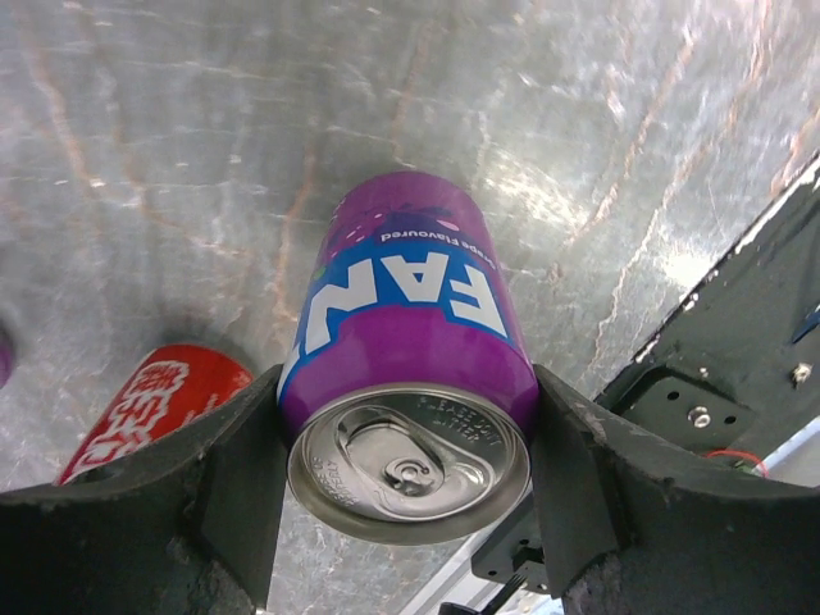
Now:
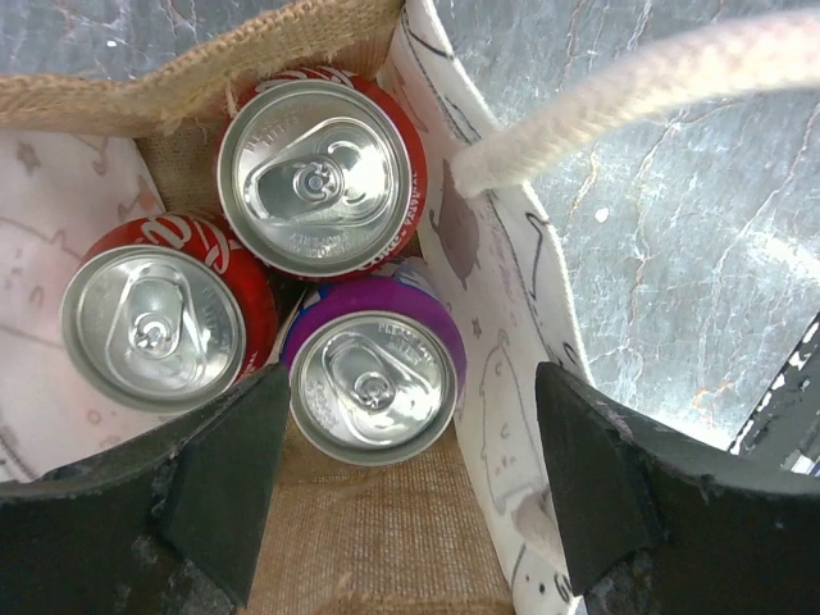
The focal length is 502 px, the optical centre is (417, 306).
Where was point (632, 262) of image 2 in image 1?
out of view
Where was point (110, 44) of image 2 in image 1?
out of view
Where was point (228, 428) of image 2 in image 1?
on the gripper
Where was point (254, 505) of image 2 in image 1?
on the gripper
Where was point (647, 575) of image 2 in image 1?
on the gripper
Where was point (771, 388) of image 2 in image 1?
out of view
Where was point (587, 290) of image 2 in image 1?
out of view
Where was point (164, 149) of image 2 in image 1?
out of view
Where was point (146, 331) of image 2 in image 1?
out of view
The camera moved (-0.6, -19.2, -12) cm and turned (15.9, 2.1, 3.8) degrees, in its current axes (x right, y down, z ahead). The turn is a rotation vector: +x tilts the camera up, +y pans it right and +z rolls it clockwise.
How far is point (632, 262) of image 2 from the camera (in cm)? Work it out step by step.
Match in image 1: out of view, so can't triangulate
Estimated depth ≈ 27.3 cm
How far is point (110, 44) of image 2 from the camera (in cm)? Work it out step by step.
Match in image 1: out of view, so can't triangulate
Estimated depth ≈ 22.5 cm
